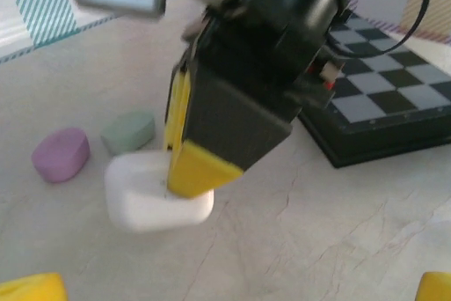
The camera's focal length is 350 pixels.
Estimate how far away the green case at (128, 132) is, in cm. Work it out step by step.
Physical size: about 5.4 cm
Edge pixels: (101, 139), (154, 126)
Apparent size = sqrt((154 - 101)^2 + (139 - 126)^2) = 55 px
Distance from the camera = focal length * physical size / apparent size = 350 * 5.4 / 55 = 34.4 cm
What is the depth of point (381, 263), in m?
0.263
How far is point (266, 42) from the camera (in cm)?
15.4
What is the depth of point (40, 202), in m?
0.305
